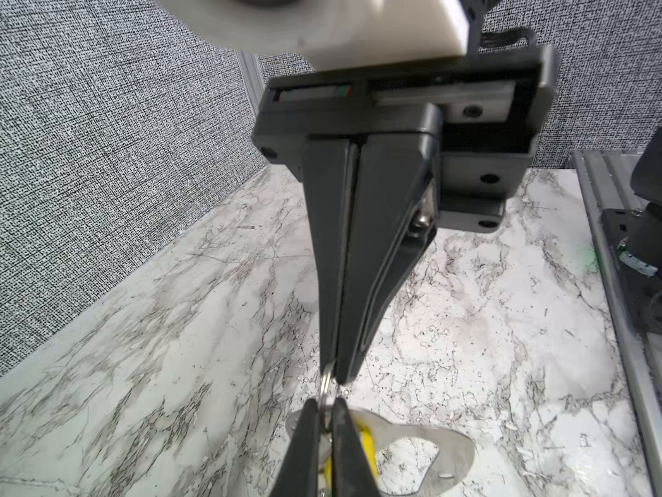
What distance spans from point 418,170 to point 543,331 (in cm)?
31.3

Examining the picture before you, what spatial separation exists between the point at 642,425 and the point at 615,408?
0.056 ft

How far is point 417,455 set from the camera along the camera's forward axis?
0.24m

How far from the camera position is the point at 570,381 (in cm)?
26.1

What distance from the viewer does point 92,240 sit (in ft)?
1.63

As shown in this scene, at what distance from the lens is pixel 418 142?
83 mm

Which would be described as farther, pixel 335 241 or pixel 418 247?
pixel 418 247

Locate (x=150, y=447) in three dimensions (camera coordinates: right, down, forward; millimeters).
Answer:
(-187, 193, 276)

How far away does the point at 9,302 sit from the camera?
0.41 metres

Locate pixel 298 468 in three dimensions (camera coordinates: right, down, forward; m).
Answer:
(-0.008, 0.048, 0.063)

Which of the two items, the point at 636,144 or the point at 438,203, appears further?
the point at 636,144

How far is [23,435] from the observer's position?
1.019 ft

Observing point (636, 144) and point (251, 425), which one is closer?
point (251, 425)

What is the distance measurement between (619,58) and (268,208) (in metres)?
0.66

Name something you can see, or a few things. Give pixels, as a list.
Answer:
- yellow key tag [365, 435]
- keyring [443, 456]

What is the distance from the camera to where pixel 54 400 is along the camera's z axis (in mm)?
338

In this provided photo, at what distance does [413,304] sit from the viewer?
35.5cm

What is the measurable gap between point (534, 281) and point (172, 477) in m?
0.45
